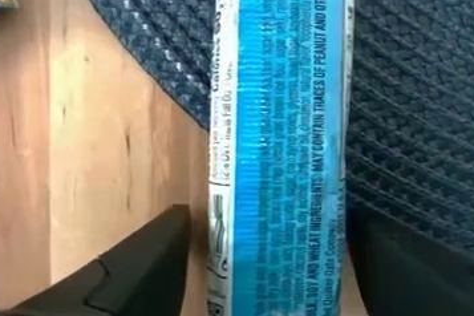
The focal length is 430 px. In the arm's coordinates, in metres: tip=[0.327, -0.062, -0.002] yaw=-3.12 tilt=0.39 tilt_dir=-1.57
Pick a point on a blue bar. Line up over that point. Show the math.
Blue bar: pixel (276, 152)
Spot straight below the gripper: (279, 230)
Offset right in the image ~ -0.003 m
Offset up in the image ~ 0.019 m
Image right, in the arm's axes = (cos(yaw), sin(yaw)) = (cos(-3.12), sin(-3.12)) = (-1.000, -0.022)
Image up, in the arm's axes = (-sin(yaw), cos(yaw)) = (0.022, -1.000)
Move = offset right * image right + offset up * image up = -0.003 * (-1.000, -0.022) + 0.019 * (0.022, -1.000) = (0.003, -0.019) m
Target = tip + move = (0.327, -0.062) + (0.003, -0.019) = (0.330, -0.081) m
Length of the move = sqrt(0.003**2 + (-0.019)**2) = 0.019 m
Lined up before moving (within 0.02 m)? 0.019 < 0.02, so yes
